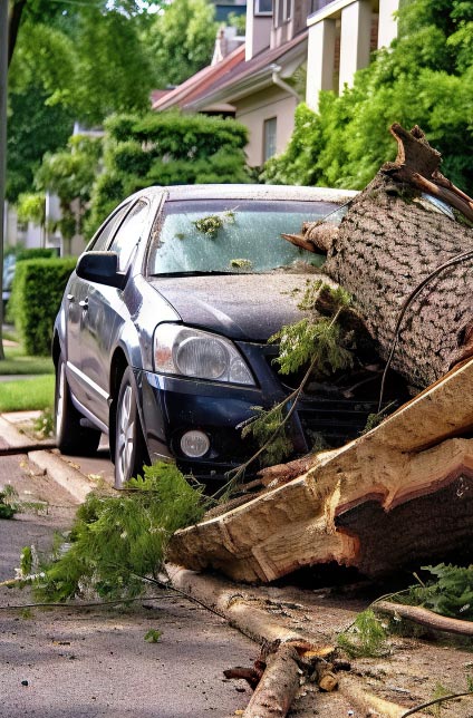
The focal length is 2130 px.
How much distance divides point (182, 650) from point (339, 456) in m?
1.04

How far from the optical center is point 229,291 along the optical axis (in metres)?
10.5

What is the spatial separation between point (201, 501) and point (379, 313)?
1125mm

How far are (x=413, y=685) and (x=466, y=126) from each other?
1574cm

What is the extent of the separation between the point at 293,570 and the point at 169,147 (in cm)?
3153

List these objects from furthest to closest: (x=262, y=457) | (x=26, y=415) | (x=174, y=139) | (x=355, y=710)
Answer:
1. (x=174, y=139)
2. (x=26, y=415)
3. (x=262, y=457)
4. (x=355, y=710)

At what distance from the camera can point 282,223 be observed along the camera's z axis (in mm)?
11978

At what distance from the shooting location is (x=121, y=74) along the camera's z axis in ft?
138

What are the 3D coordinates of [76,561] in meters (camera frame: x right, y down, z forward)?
(-0.63, 0.80, 8.37)

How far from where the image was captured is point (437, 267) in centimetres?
893

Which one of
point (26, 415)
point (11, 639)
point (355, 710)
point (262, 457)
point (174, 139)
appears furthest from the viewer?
point (174, 139)

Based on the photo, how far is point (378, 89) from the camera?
23346mm

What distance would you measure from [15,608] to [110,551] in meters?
0.47

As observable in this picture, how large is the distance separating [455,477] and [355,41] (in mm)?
28160

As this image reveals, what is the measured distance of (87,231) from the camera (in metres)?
47.2

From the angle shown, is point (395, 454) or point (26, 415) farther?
point (26, 415)

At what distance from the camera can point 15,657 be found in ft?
23.4

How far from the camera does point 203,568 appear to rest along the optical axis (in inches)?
348

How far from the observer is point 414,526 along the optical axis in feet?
25.5

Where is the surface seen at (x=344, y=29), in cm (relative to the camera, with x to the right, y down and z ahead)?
(183, -560, 3619)

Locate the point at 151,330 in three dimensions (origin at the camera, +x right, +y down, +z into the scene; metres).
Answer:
(-0.41, -0.14, 10.20)

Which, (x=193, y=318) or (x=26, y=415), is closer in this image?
(x=193, y=318)
